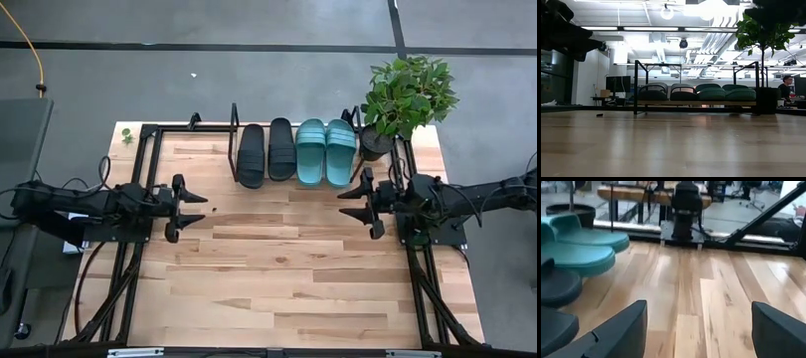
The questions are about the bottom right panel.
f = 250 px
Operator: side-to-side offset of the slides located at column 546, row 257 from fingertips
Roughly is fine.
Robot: It comes to 21 cm to the left.
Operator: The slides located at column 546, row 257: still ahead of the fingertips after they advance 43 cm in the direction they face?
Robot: Nope.
